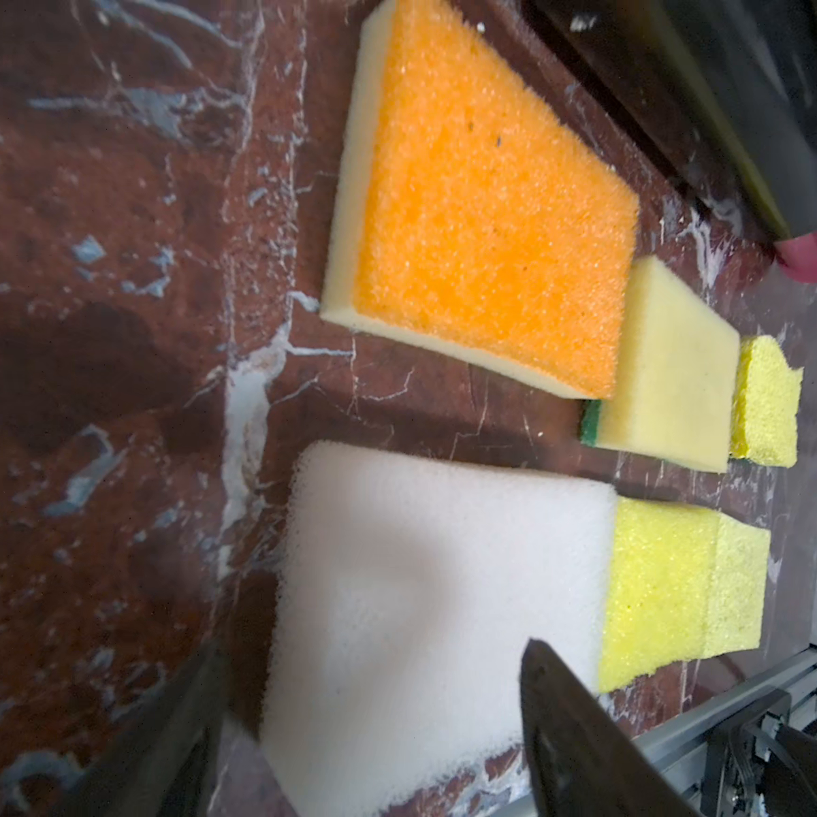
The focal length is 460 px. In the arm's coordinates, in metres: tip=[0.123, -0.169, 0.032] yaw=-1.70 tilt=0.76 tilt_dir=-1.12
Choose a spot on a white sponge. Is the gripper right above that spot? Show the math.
White sponge: at (426, 587)
Spot straight below the gripper: (353, 651)
Gap right in the picture: about 0.020 m
Gap up in the picture: about 0.009 m
Picture right, in the arm's axes = (cos(yaw), sin(yaw)) = (cos(-1.70), sin(-1.70)) = (-0.129, -0.992)
Picture up, in the arm's axes = (-sin(yaw), cos(yaw)) = (0.992, -0.129)
Move = gap right * picture right + gap up * picture up = 0.020 * (-0.129, -0.992) + 0.009 * (0.992, -0.129) = (0.006, -0.021) m
New position = tip + move = (0.123, -0.169) + (0.006, -0.021) = (0.129, -0.190) m
Distance to move = sqrt(0.006^2 + (-0.021)^2) = 0.022 m
Lined up (within 0.02 m)? 0.022 >= 0.02, so no
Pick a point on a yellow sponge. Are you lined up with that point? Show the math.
Yellow sponge: at (660, 587)
Spot straight below the gripper: (353, 651)
Gap right in the picture: about 0.168 m
Gap up in the picture: about -0.035 m, after correcting for the viewing angle (in raw pixels, the point is above the landing spot)
Picture right, in the arm's axes = (cos(yaw), sin(yaw)) = (cos(-1.70), sin(-1.70)) = (-0.129, -0.992)
Picture up, in the arm's axes = (-sin(yaw), cos(yaw)) = (0.992, -0.129)
Move = gap right * picture right + gap up * picture up = 0.168 * (-0.129, -0.992) + (-0.035) * (0.992, -0.129) = (-0.056, -0.162) m
New position = tip + move = (0.123, -0.169) + (-0.056, -0.162) = (0.067, -0.331) m
Distance to move = sqrt((-0.056)^2 + (-0.162)^2) = 0.171 m
Lined up (within 0.02 m)? 0.171 >= 0.02, so no
